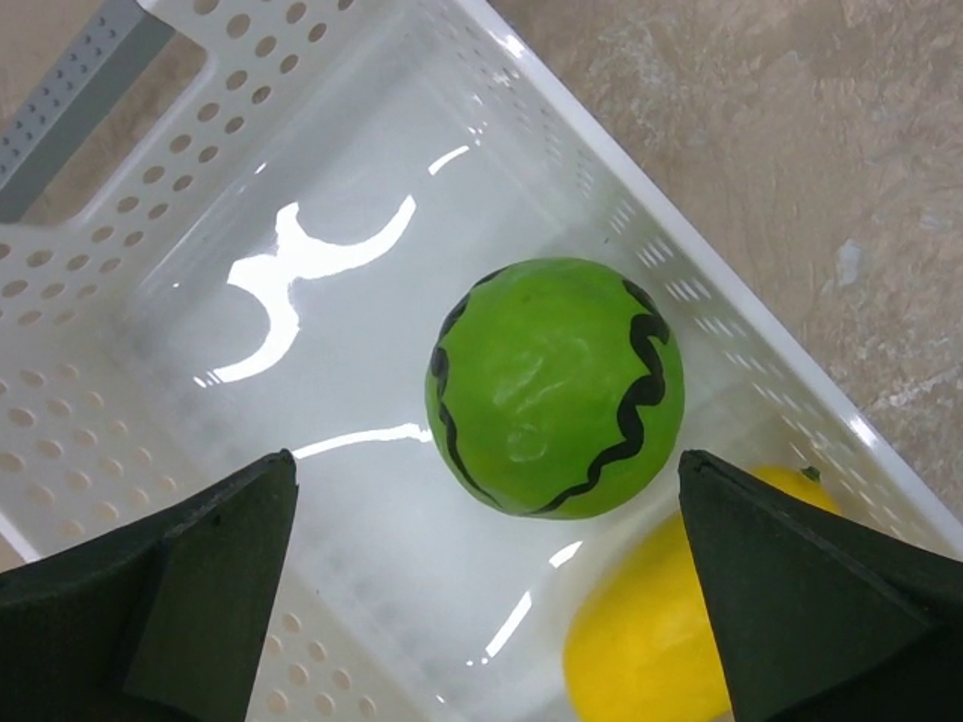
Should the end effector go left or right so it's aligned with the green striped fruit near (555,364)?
right
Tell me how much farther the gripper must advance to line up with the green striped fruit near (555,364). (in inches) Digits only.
1.4
